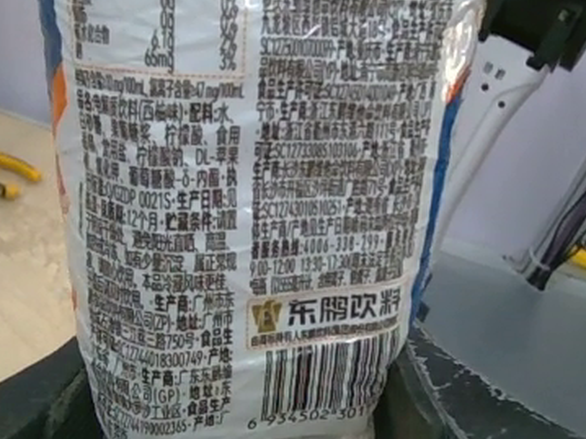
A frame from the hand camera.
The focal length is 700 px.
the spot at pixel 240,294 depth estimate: 0.088 m
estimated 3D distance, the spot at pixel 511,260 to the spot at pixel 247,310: 0.886 m
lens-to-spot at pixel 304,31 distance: 0.078 m
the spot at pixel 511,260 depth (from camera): 0.923 m
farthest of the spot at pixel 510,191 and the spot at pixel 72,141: the spot at pixel 510,191
